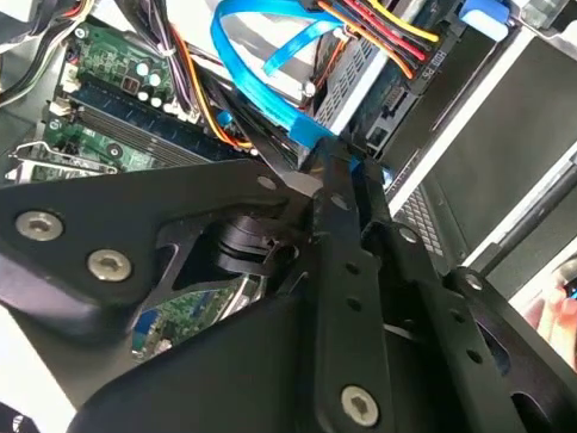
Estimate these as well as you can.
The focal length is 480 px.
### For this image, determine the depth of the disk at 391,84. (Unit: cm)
17.9 cm

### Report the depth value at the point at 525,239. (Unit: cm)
18.7 cm

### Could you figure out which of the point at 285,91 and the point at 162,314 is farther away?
the point at 162,314

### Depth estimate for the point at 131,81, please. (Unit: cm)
31.3 cm

